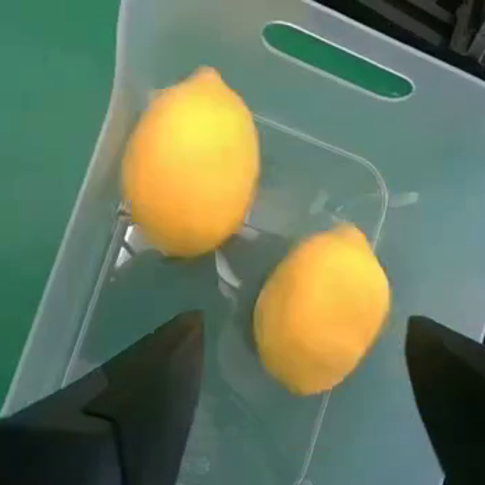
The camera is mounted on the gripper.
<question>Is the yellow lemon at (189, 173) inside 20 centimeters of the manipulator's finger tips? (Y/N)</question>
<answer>Y.</answer>
